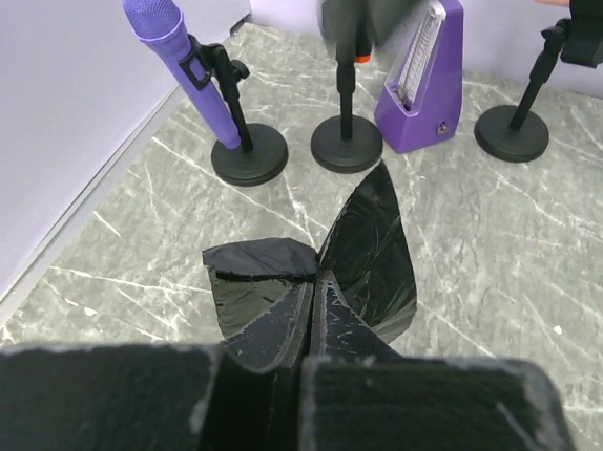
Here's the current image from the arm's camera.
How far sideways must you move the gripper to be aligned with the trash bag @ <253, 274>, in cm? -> 2.2 centimeters left
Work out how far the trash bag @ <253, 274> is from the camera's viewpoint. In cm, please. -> approx. 14.1 centimeters
